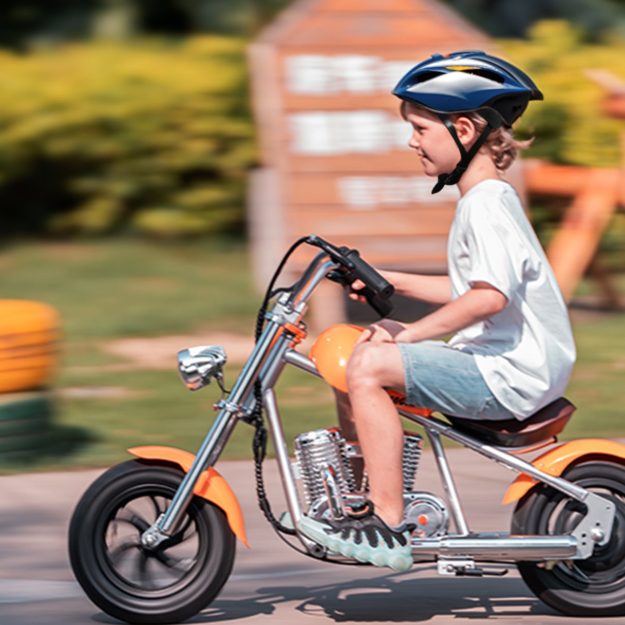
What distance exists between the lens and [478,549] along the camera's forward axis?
9.65 metres

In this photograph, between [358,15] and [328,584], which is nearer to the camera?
[328,584]

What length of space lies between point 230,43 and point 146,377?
823cm

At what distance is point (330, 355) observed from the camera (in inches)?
385

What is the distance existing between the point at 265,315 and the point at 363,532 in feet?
2.97

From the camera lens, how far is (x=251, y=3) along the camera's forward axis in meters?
29.6

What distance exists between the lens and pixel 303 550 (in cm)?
1133

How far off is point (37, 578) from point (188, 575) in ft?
4.49

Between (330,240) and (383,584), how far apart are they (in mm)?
8953

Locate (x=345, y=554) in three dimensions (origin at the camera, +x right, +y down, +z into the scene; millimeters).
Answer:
(103, 762, 9431)

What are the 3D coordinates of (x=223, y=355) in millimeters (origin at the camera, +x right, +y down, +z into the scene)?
(-300, 145, 10086)

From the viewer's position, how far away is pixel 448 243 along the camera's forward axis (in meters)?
10.2

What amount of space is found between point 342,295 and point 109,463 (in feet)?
18.3

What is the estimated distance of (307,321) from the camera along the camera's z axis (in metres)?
20.0

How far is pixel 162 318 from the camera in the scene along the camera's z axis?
21.2 meters

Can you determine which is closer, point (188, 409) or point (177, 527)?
point (177, 527)

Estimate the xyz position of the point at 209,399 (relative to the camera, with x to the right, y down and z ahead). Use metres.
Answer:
(-0.60, 0.50, 17.33)

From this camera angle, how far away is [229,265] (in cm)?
2470

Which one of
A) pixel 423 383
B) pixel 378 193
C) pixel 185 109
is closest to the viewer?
pixel 423 383

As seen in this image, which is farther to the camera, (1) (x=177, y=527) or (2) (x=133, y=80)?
(2) (x=133, y=80)

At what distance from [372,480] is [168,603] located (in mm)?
850

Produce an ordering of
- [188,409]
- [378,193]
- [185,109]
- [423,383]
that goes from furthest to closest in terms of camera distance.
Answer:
[185,109], [378,193], [188,409], [423,383]

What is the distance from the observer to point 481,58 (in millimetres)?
10136
